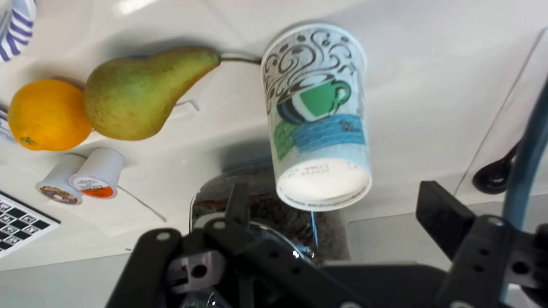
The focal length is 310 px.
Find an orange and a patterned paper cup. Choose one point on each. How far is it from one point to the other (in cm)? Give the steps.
Orange: pixel (49, 115), depth ≈ 27.4 cm
Patterned paper cup: pixel (317, 111), depth ≈ 21.2 cm
Difference in the image plane ≈ 22.5 cm
Depth difference = 27.4 - 21.2 = 6.2 cm
Straight-line distance = √(difference in the image plane² + depth difference²) = √(22.5² + 6.2²) = 23.3 cm
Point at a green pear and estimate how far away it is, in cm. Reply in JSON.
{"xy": [145, 94], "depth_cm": 25.5}
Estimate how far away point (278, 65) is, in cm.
24.3
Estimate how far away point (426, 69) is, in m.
0.267
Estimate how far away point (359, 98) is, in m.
0.232
